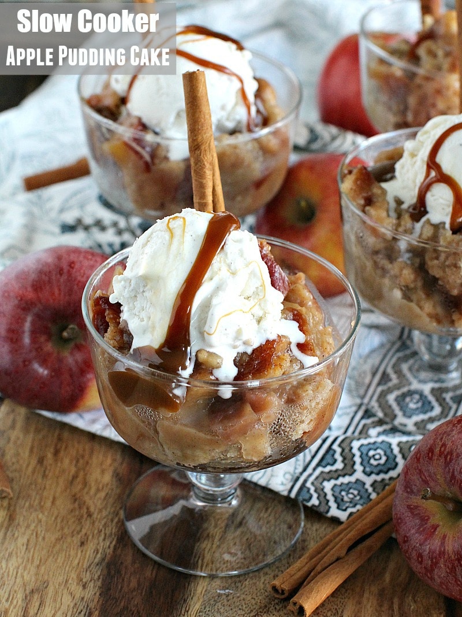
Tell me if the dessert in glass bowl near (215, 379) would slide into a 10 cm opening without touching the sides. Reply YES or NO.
YES.

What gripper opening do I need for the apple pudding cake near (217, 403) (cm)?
Approximately 7.6 cm.

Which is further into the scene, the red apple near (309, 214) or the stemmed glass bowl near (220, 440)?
The red apple.

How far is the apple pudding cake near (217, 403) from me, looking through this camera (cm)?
Approximately 34.7 cm.

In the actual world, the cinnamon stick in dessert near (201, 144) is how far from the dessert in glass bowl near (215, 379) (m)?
Approximately 0.094 m.

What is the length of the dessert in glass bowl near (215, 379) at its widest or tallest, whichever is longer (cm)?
Approximately 11.2 cm.

